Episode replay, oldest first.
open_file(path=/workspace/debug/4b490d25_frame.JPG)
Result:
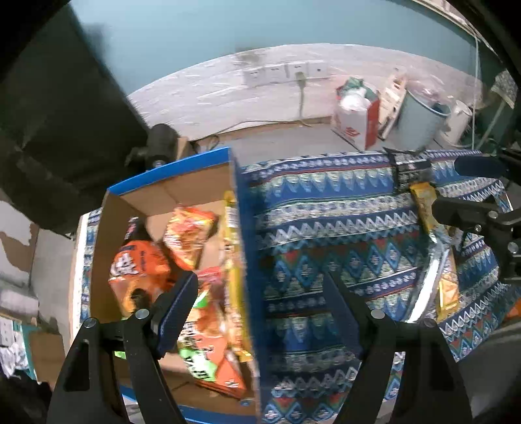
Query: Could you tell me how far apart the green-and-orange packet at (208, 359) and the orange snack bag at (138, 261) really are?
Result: Around 6.2 inches, point to point.
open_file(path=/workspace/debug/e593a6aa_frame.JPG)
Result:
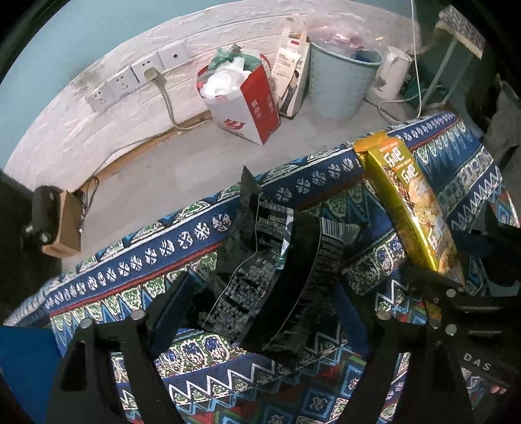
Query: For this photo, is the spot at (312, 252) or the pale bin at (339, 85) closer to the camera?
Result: The spot at (312, 252) is closer to the camera.
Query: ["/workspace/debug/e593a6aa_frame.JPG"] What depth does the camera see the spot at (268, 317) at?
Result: 3.6 inches from the camera.
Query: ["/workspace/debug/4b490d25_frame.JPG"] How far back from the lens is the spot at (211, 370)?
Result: Close to 7.0 inches.
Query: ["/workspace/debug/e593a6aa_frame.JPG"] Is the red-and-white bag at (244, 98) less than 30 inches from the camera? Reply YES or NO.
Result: YES
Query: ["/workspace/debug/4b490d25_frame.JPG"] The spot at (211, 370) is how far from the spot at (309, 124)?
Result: About 38.1 inches.
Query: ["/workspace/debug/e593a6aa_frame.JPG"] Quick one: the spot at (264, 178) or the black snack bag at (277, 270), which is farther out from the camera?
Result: I think the spot at (264, 178).
